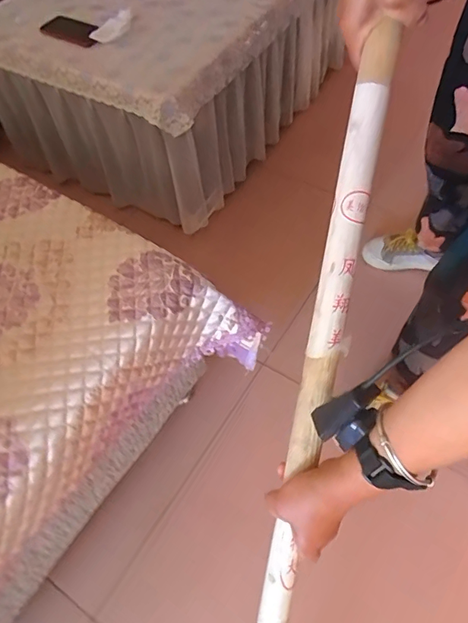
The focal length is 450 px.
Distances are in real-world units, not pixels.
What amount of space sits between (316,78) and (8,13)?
35.73 inches

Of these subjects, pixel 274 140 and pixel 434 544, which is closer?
pixel 434 544

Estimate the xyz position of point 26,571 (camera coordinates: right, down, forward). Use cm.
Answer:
(-31.9, 40.0, 68.5)

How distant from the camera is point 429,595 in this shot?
828 mm

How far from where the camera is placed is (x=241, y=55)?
106.5 centimetres

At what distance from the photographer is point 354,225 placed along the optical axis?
0.432m

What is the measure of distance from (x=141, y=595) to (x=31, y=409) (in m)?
0.482

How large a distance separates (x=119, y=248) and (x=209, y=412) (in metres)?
0.448

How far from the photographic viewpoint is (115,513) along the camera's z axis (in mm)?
891

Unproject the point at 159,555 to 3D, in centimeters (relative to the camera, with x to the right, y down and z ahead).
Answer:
(-14.5, 47.4, 86.7)

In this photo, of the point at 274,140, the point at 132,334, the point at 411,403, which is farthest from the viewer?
the point at 274,140

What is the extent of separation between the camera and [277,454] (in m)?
0.955

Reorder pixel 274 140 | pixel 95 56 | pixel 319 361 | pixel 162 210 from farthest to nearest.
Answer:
pixel 274 140
pixel 162 210
pixel 95 56
pixel 319 361

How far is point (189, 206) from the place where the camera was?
1181mm

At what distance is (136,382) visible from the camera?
661mm

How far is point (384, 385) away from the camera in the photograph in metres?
0.920

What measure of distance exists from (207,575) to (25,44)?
122.4 centimetres

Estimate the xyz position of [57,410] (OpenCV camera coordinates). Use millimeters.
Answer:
(-232, 131, 589)

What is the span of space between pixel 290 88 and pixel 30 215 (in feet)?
3.079

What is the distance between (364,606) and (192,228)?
965 mm

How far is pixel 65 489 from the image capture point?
2.004ft
